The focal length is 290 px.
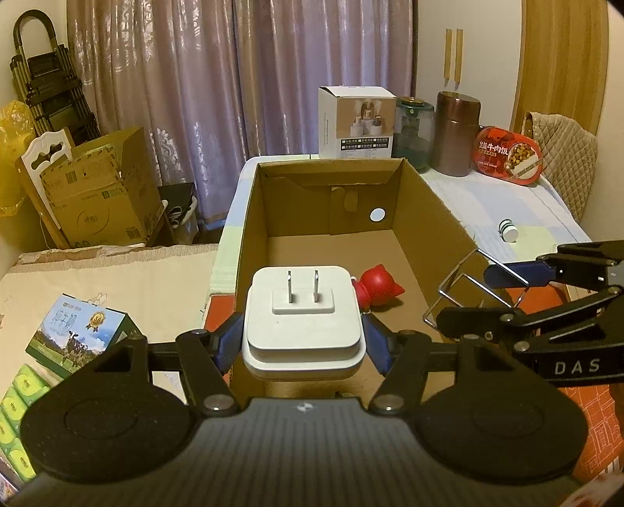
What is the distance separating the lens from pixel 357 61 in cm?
120.6

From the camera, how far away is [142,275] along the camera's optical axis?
2.633ft

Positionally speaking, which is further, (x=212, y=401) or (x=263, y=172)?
(x=263, y=172)

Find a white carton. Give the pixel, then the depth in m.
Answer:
(357,123), 0.539 m

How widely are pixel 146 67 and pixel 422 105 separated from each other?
1.391 metres

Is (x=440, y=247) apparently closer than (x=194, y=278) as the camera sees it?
Yes

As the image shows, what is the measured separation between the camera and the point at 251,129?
4.573 ft

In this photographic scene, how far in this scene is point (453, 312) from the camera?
14.9 centimetres

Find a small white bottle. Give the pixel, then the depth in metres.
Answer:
[509,230], 0.427 metres

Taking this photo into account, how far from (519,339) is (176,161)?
5.834 ft

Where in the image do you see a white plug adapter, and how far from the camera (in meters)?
(303, 320), 0.130 meters

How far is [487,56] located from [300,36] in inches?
35.23

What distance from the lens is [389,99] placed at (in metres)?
0.517

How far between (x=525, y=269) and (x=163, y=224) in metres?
1.323

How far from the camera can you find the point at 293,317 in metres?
0.131

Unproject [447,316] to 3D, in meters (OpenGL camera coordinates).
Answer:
(0.083, -0.040, -0.153)

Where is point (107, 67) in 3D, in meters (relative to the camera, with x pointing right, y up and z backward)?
(-1.101, 1.005, -1.107)

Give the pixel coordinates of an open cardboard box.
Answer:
[250, 218]

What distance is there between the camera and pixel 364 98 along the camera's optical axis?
508mm

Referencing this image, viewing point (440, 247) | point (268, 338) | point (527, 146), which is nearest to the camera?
point (268, 338)

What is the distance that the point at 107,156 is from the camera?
0.775 metres
